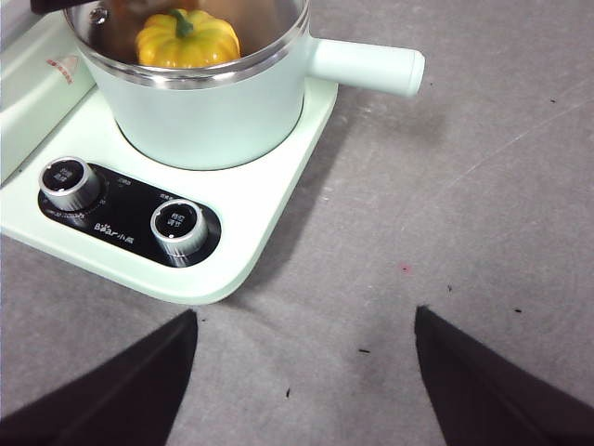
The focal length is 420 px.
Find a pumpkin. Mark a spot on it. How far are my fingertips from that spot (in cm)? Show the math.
Where the fingertips would meet: at (307, 322), depth ≈ 12.3 cm
Pumpkin: at (187, 39), depth ≈ 31.1 cm
Forward = object depth − fingertip depth = 31.1 − 12.3 = 18.8 cm
Right of the fingertips ≈ -8.7 cm
Down from the fingertips ≈ -16.4 cm
Total distance = √(forward² + right² + down²) = √(18.8² + (-8.7)² + (-16.4)²) = 26.4 cm
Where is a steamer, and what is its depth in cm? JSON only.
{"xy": [214, 111], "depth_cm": 26.5}
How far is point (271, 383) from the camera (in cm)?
29.6
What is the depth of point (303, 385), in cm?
29.6
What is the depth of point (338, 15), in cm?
50.7
